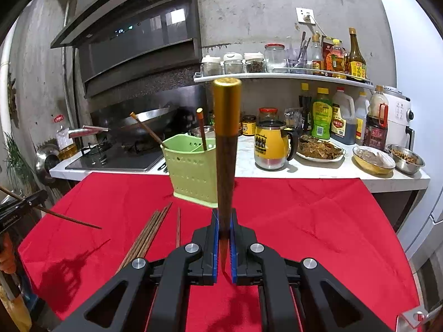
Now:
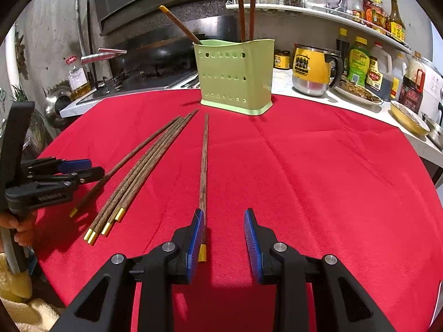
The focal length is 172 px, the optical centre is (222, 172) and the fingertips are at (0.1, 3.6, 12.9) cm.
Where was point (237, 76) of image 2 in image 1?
[199, 178]
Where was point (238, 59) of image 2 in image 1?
[198, 165]
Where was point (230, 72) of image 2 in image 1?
[193, 174]
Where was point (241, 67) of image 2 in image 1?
[201, 171]
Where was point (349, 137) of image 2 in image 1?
[300, 213]
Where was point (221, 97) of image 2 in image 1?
[189, 192]
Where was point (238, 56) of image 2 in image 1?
[198, 163]
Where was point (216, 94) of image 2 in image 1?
[185, 189]
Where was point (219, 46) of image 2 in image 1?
[182, 153]
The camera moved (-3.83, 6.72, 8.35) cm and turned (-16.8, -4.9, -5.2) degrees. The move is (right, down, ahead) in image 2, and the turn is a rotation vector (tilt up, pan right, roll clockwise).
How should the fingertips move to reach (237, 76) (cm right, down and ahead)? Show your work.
Match in image 1: (199, 178)
Lens distortion: too large to triangulate
Estimated depth ≈ 25.4 cm
Right of the camera ≈ 2.4 cm
Down from the camera ≈ -16.0 cm
From the fingertips = (right, down, depth) - fingertips = (2.4, -16.0, 25.4) - (0.1, 3.6, 12.9) = (2.3, -19.6, 12.5) cm
Between the fingers? no
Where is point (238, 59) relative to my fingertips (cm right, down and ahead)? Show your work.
Match in image 1: (198, 165)
Lens distortion: too large to triangulate
Estimated depth ≈ 22.9 cm
Right of the camera ≈ 2.5 cm
Down from the camera ≈ -17.9 cm
From the fingertips = (right, down, depth) - fingertips = (2.5, -17.9, 22.9) - (0.1, 3.6, 12.9) = (2.4, -21.5, 10.0) cm
Between the fingers? no
